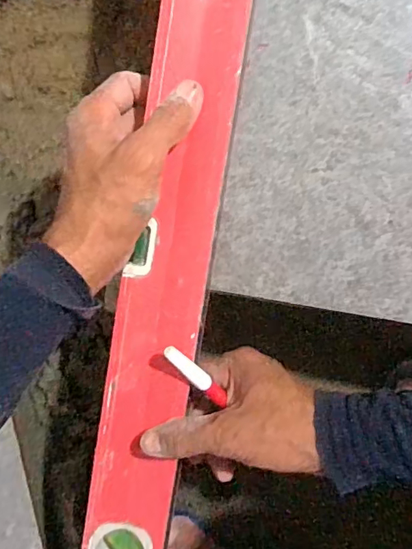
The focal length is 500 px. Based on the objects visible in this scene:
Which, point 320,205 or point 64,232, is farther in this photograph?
point 320,205

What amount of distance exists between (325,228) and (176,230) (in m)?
0.10

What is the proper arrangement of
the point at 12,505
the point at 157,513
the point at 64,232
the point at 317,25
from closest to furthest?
the point at 64,232
the point at 317,25
the point at 157,513
the point at 12,505

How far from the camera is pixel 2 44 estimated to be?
0.51 metres

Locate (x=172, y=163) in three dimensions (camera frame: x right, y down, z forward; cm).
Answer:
(-2.1, -7.5, 33.9)

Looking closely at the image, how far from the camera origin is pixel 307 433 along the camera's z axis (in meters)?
0.32

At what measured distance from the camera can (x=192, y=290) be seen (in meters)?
0.35

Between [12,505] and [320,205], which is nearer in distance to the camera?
[320,205]

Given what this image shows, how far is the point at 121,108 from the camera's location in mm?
344

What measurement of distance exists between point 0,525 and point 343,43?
493mm

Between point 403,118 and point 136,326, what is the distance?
234 mm

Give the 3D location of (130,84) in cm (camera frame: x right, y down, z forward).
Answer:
(-5.1, -13.1, 35.1)

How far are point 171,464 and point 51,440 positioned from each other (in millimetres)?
194

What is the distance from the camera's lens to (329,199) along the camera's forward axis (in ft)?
1.13

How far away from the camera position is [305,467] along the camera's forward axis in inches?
12.54

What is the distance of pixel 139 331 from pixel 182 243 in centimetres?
6.9

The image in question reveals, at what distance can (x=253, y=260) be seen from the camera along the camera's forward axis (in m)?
0.36

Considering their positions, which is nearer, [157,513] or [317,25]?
[317,25]

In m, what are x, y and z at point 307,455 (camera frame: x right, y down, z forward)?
(0.065, 0.113, 0.317)

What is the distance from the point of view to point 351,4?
326 millimetres

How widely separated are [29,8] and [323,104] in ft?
1.09

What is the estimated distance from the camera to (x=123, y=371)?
0.36 metres

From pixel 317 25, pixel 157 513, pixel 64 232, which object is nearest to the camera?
pixel 64 232
